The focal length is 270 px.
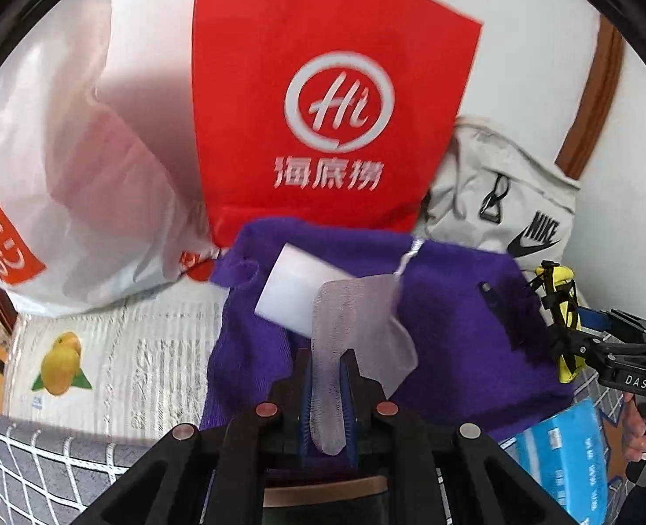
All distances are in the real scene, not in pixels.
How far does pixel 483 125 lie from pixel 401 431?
326mm

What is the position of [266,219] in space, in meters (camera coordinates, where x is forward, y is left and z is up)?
(0.249, 0.053, 0.041)

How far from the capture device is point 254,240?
0.787ft

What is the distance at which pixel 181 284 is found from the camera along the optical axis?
232 mm

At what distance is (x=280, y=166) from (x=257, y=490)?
21.9 cm

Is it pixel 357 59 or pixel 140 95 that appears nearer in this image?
pixel 357 59

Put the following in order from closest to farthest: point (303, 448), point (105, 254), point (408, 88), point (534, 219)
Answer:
1. point (303, 448)
2. point (105, 254)
3. point (408, 88)
4. point (534, 219)

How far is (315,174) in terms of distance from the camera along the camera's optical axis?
228 mm

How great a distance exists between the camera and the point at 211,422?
0.390 feet

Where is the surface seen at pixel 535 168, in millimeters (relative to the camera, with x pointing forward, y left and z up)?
(267, -285, 137)

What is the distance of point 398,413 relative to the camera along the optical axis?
70mm

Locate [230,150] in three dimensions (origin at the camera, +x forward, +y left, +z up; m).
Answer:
(0.198, 0.075, 0.092)

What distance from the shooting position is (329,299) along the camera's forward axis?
0.129 meters

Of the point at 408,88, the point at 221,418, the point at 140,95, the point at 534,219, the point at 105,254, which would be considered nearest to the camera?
the point at 221,418

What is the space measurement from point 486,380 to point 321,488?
7.43 inches

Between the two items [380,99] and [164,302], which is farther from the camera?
[164,302]

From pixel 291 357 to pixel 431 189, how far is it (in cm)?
24.1

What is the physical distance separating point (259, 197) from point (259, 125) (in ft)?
0.229

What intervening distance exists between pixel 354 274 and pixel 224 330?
0.467ft

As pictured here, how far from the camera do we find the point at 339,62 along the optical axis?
15.8 centimetres

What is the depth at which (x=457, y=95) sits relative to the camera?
0.610 feet

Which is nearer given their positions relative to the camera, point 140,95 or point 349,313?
point 349,313

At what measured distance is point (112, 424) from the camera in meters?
0.129
